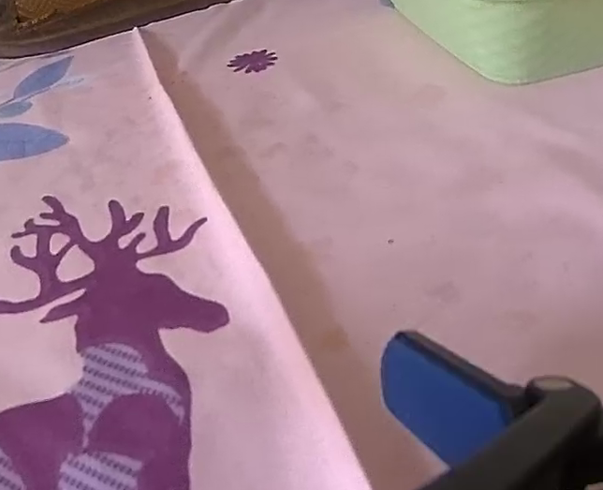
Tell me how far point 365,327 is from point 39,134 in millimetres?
199

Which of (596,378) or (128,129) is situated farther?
(128,129)

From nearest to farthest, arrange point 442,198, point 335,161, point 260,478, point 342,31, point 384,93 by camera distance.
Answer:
point 260,478 < point 442,198 < point 335,161 < point 384,93 < point 342,31

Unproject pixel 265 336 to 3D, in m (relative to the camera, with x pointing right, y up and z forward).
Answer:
(-0.010, -0.027, 0.204)

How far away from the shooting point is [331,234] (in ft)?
0.78

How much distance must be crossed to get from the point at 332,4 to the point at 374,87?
11.3cm

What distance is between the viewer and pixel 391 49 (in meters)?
0.34

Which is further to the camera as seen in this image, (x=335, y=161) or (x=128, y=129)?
(x=128, y=129)

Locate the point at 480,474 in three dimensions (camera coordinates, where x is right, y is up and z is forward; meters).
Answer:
(0.022, -0.027, 0.078)

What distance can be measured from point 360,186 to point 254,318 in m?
0.07

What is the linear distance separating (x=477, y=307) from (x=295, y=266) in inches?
2.37

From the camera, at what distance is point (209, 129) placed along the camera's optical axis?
299 mm

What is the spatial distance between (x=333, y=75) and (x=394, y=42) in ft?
0.14

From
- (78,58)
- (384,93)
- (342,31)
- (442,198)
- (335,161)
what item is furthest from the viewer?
(78,58)

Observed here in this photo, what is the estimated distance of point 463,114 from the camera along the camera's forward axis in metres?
0.28

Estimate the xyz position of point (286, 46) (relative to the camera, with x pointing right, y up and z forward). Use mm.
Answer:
(-6, 103, 354)

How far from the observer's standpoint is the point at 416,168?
259 mm

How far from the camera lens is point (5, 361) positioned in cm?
20.7

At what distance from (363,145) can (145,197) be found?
8.8 centimetres

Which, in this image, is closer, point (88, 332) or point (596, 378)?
point (596, 378)

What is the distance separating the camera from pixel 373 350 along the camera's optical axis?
19.8cm

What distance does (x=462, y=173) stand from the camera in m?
0.25

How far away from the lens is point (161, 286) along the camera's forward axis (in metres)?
0.23
